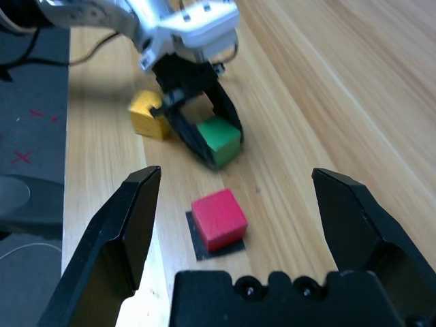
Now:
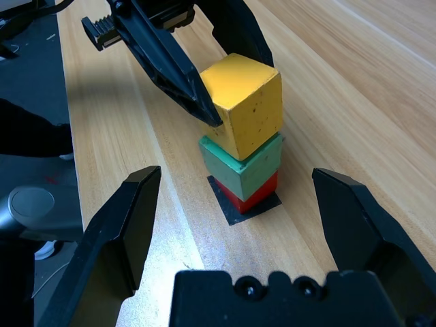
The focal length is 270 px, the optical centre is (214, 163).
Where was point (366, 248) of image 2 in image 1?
on the gripper
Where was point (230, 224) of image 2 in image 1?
[198, 260]
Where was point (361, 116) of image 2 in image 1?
hidden
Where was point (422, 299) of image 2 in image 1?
on the gripper
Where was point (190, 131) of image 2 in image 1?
[179, 164]
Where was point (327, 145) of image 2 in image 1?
[296, 203]
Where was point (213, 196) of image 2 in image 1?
[189, 231]
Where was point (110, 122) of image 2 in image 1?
[105, 138]
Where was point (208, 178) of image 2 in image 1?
[188, 212]
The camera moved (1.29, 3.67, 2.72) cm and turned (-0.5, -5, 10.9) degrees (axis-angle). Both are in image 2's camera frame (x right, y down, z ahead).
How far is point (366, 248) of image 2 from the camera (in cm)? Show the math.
Match in image 1: it moves with the camera, so can't triangulate
Depth by eye ≈ 8.6 cm
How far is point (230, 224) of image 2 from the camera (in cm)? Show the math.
Match in image 1: (198, 260)
Lens distortion: small
Corrected for the turn = (198, 260) rotated by (0.5, 5, -10.9) degrees = (240, 257)
Disparity in y = 257 - 224 = 33 px
Pixels from centre = 257 - 163 = 94 px
Depth = (focal length · move down - pixels from centre · move ahead) / disparity = (270 · 3.67 - 94 · 2.72) / 33 = (990.9 - 255.68) / 33 = 735.22 / 33 = 22.3 cm
